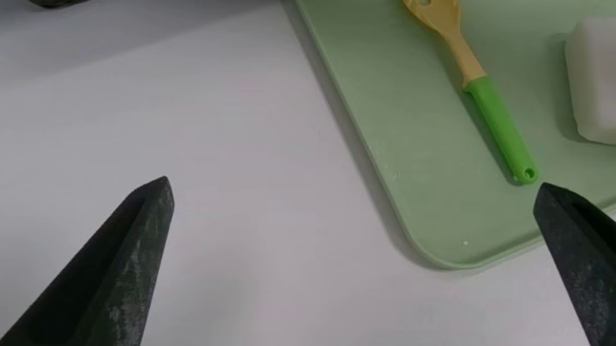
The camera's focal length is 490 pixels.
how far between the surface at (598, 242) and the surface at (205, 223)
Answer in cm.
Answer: 23.1
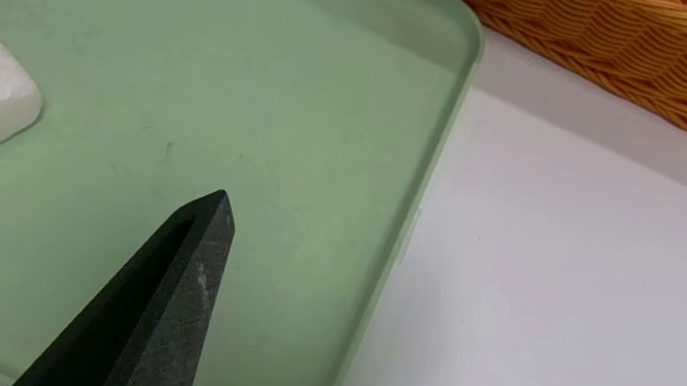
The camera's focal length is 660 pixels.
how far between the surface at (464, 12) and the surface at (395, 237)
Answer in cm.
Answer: 14.0
